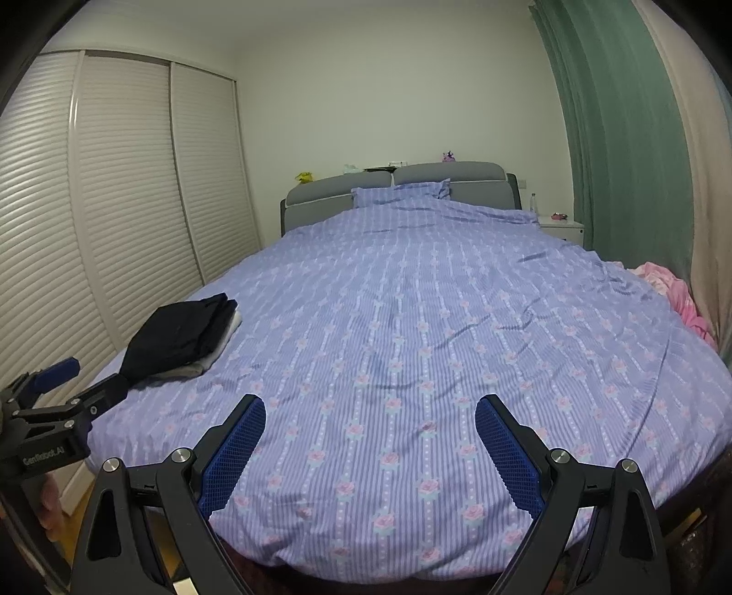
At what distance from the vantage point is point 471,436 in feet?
1.07

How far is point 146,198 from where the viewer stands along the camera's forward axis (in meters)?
1.28

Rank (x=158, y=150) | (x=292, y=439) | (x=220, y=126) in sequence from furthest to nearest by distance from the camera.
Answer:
(x=220, y=126) → (x=158, y=150) → (x=292, y=439)

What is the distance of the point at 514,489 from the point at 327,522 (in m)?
0.28

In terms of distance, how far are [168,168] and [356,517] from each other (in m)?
2.23

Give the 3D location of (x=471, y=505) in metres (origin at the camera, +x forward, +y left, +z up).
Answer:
(0.246, -0.110, -0.209)

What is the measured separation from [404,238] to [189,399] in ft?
3.64

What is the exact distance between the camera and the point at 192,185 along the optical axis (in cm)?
168.2

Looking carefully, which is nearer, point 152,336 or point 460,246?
point 152,336

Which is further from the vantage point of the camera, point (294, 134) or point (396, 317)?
point (294, 134)

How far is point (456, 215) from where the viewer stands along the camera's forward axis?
5.091ft

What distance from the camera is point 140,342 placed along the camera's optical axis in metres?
0.54

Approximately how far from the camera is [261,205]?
248.8 centimetres

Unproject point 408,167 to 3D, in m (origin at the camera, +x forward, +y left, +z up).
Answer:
(1.968, -0.285, 1.137)

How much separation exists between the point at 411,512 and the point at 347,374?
0.839 ft

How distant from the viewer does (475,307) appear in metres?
0.59

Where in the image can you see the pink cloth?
(682, 298)

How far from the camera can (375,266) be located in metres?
0.92
